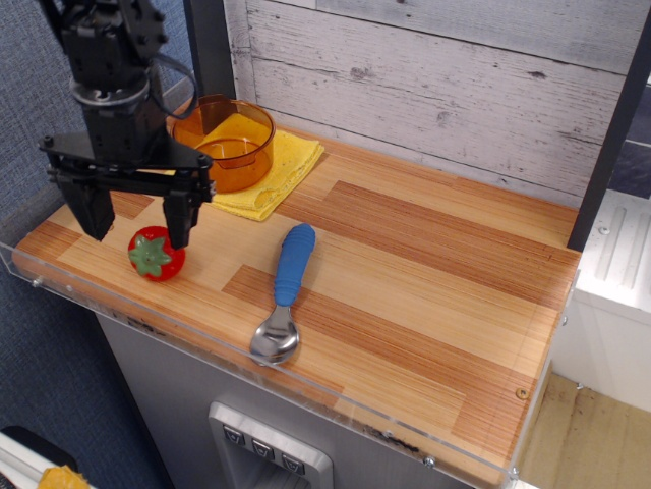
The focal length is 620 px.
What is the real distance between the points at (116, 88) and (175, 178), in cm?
6.5
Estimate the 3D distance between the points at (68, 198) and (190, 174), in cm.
7.7
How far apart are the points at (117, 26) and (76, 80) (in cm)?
3.8
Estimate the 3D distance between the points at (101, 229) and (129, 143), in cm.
8.6
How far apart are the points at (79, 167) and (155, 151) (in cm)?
4.9
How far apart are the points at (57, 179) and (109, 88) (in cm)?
8.8
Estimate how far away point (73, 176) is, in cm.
36.5
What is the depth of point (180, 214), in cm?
37.1
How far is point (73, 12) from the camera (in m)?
0.32
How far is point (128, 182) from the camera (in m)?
0.37
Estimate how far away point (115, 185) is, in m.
0.38
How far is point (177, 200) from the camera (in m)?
0.36
